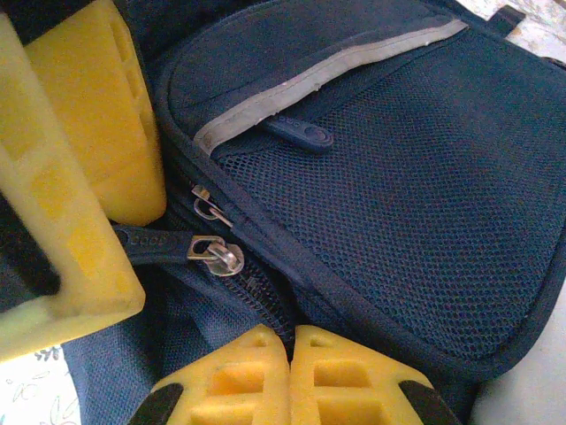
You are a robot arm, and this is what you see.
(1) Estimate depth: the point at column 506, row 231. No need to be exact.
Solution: about 13 centimetres
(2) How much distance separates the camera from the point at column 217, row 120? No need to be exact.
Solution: about 11 centimetres
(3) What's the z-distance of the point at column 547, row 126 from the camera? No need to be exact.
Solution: about 18 centimetres
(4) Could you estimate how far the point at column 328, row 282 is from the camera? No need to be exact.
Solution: about 9 centimetres
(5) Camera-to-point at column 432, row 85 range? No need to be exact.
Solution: about 17 centimetres
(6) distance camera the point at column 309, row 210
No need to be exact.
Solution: about 10 centimetres
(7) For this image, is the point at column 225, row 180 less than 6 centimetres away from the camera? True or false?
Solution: false
